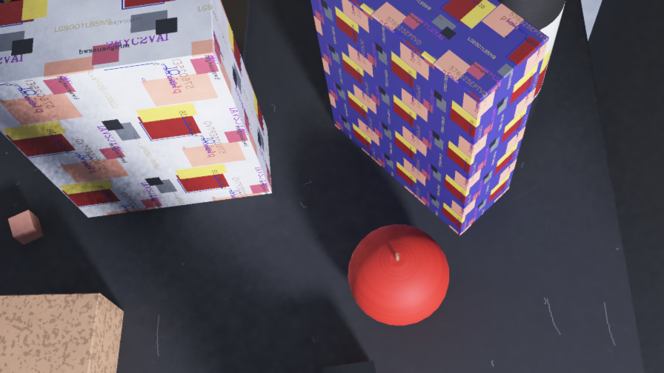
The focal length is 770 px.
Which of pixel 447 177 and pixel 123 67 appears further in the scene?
pixel 447 177

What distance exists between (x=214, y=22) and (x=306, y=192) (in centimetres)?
21.5

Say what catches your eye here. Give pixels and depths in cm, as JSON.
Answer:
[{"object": "box", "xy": [433, 93], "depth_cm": 48.7}, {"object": "cube", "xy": [25, 227], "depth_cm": 66.7}]

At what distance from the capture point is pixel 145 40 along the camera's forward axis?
492mm

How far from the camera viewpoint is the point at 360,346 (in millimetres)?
614

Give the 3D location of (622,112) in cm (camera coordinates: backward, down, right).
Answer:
(-108.1, -10.5, 41.1)

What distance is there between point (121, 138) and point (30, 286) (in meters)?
0.190

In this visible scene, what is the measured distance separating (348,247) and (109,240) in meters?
0.212

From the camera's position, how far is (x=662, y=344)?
954mm

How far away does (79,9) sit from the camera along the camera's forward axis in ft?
1.666

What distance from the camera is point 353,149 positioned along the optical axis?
68.9 centimetres

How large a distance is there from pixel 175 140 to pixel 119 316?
164mm

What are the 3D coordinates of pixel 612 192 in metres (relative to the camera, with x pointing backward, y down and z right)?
(-0.648, 0.005, 0.237)

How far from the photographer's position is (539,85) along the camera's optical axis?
63.1 centimetres

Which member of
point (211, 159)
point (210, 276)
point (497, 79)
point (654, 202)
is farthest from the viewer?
point (654, 202)

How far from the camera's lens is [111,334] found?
2.023ft

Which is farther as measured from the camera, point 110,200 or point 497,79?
point 110,200

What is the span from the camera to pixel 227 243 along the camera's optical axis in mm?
662
